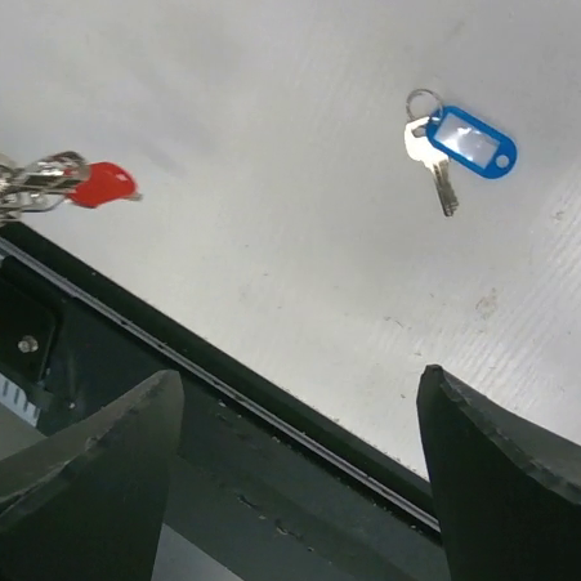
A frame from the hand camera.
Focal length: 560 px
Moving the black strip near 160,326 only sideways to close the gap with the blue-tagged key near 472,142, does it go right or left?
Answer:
Right.
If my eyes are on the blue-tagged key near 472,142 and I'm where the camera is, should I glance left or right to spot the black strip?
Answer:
Left.
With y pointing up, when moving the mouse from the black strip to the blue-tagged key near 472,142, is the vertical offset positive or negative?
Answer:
Positive.
